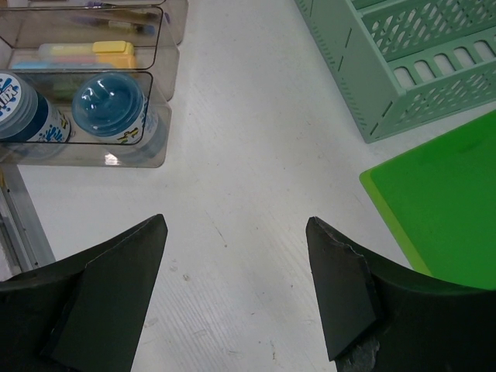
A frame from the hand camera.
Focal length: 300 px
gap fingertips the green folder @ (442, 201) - 241 millimetres
